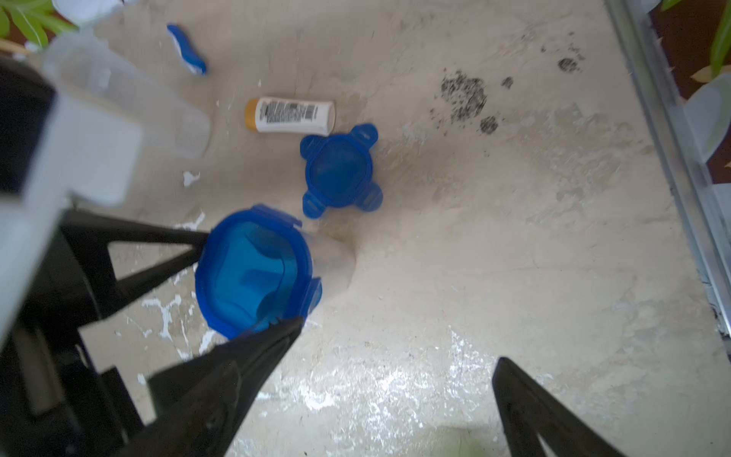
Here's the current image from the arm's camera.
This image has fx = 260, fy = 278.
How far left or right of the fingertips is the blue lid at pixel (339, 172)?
It comes to 3.3 centimetres to the left.
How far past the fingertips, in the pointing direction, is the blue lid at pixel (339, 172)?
Looks like 24.8 centimetres.
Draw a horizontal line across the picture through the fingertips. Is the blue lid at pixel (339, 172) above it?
Yes.
